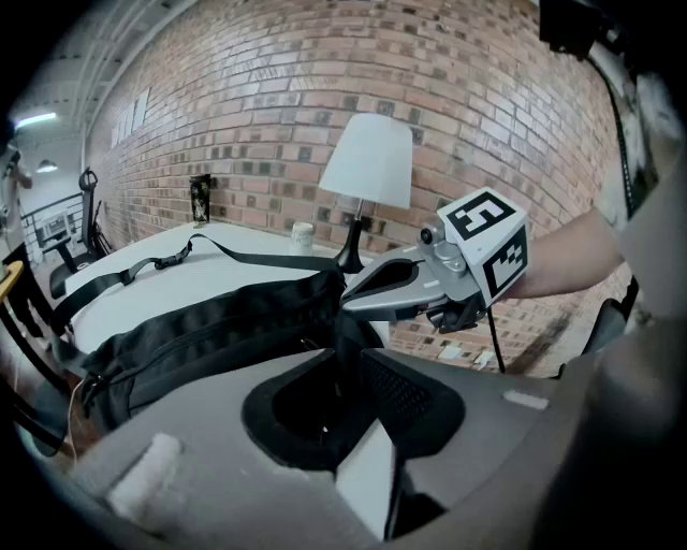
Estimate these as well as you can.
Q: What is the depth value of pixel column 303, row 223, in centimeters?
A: 43.1 cm
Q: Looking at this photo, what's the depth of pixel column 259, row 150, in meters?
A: 0.441 m
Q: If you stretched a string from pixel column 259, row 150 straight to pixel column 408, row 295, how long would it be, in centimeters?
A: 63.5 cm
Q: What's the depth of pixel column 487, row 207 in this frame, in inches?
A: 4.3 in
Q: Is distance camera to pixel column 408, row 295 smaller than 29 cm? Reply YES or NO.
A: YES
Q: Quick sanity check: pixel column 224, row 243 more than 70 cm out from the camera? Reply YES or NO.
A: NO
